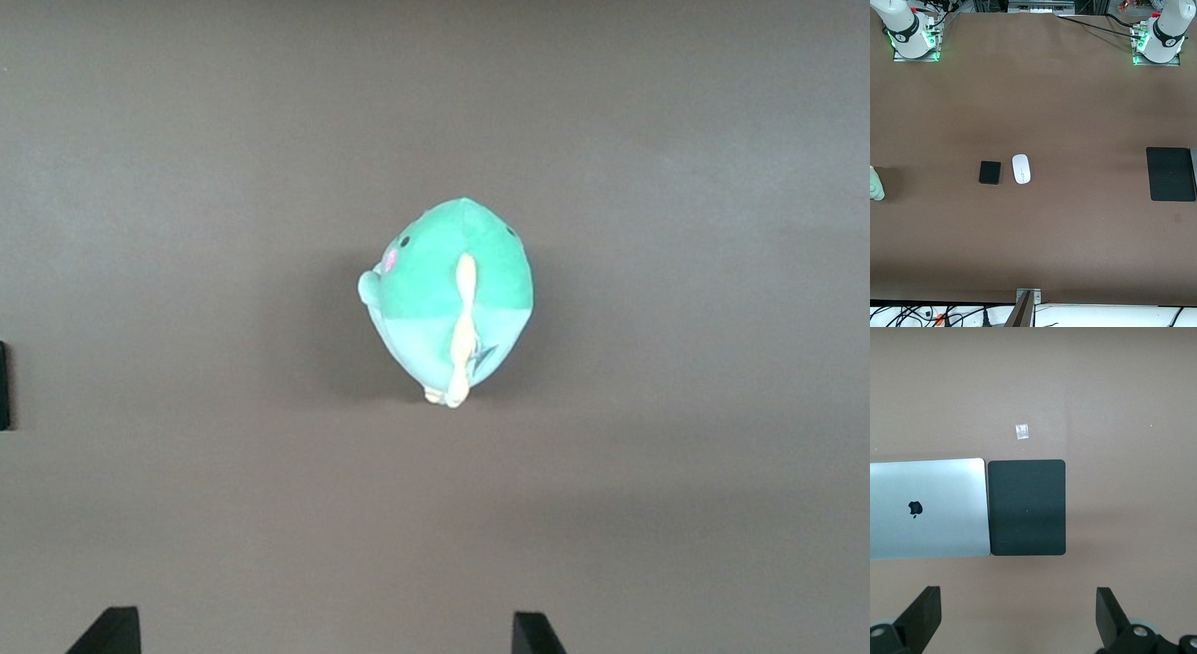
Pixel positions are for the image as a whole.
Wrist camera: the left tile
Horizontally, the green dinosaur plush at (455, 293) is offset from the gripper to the right.
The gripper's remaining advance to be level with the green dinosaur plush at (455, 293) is 24.6 cm.
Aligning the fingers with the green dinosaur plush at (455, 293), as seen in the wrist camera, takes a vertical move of 9.6 cm up.
